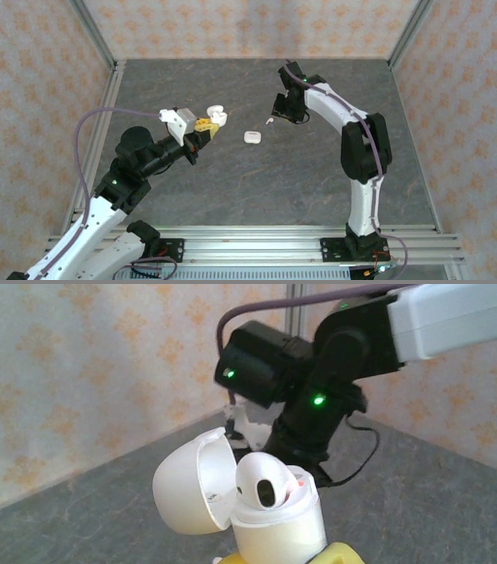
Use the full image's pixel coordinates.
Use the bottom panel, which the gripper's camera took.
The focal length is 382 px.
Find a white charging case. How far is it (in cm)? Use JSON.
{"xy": [278, 532], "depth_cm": 7.9}
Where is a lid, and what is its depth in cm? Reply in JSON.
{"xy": [194, 483], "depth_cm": 8.0}
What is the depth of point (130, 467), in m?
0.660
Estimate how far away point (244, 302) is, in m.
0.811
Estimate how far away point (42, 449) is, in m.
0.593
